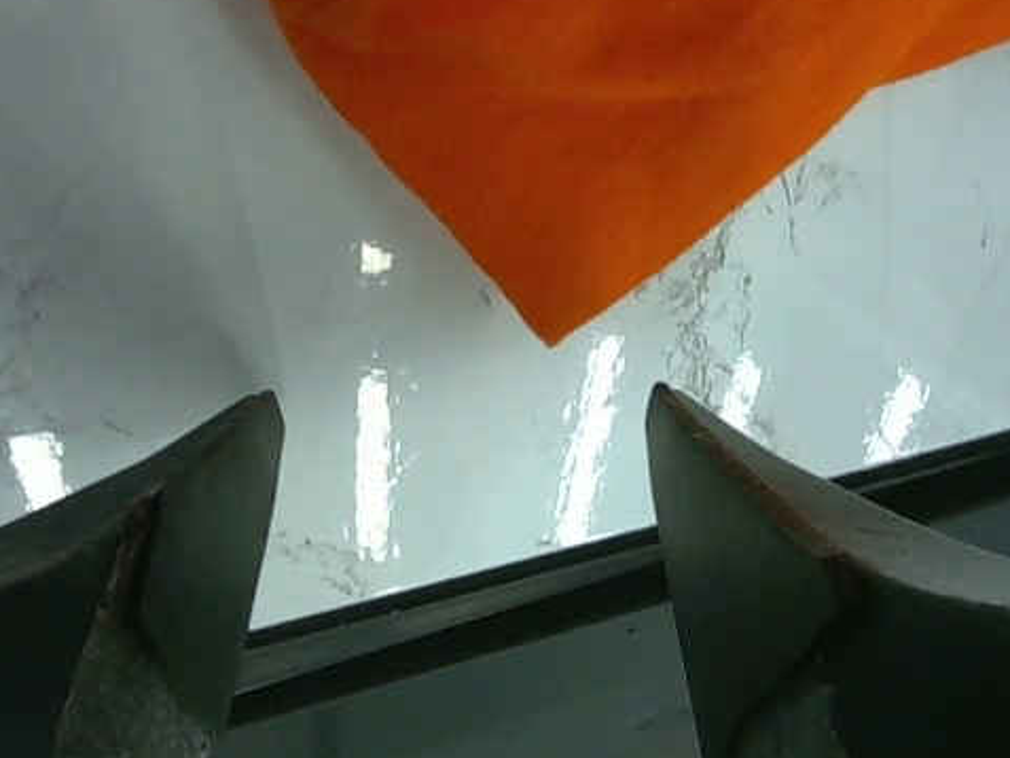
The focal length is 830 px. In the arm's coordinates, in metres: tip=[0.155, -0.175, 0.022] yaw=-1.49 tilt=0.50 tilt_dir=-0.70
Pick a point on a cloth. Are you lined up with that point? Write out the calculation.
Cloth: pixel (589, 15)
Spot straight below the gripper: (424, 360)
Gap right in the image ≈ 0.021 m
Gap up in the image ≈ 0.068 m
Image right, in the arm's axes = (cos(yaw), sin(yaw)) = (cos(-1.49), sin(-1.49)) = (0.081, -0.997)
Image up, in the arm's axes = (-sin(yaw), cos(yaw)) = (0.997, 0.081)
Move = gap right × image right + gap up × image up = 0.021 × (0.081, -0.997) + 0.068 × (0.997, 0.081) = (0.069, -0.015) m
Goal = tip + move = (0.155, -0.175) + (0.069, -0.015) = (0.224, -0.190) m
Distance to move = √(0.069² + (-0.015)²) = 0.071 m
Lined up (within 0.02 m)? 0.071 ≥ 0.02, so no
